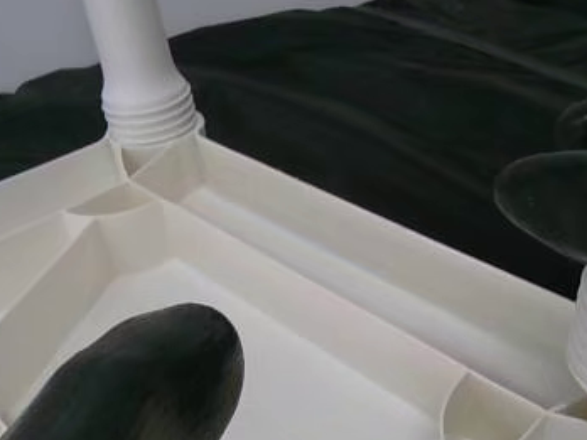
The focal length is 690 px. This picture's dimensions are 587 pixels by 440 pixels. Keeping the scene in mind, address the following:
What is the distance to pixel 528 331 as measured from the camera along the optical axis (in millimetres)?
244

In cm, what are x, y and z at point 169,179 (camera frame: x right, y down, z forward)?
(-6.1, -2.0, 36.0)

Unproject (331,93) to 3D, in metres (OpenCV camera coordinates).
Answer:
(0.030, -0.095, 0.529)

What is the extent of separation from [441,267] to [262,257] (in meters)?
0.07

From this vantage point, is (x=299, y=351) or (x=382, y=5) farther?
(x=382, y=5)

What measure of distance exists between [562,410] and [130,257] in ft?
0.68

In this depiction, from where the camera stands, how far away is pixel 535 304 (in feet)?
0.79

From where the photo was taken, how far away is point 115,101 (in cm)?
35.8

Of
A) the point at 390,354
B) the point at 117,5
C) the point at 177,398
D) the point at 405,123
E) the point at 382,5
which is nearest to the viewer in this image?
the point at 177,398

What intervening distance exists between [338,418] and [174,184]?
0.17 m

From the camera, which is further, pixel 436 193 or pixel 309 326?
pixel 436 193

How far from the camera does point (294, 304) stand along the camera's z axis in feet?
0.92

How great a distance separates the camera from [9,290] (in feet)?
1.00

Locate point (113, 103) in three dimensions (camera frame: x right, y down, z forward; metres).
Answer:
(-0.087, -0.056, 0.359)

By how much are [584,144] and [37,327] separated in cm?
21.5

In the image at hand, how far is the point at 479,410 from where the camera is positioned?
0.22 metres

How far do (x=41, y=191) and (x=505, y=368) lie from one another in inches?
9.37

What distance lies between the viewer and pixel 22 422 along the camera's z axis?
0.07 m

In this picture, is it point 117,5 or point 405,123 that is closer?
point 117,5

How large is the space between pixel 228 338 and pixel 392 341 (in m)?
0.16

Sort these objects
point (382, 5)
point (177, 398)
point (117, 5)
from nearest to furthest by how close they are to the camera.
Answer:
point (177, 398) → point (117, 5) → point (382, 5)

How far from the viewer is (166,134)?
1.177 ft

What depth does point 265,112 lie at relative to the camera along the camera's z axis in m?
0.50
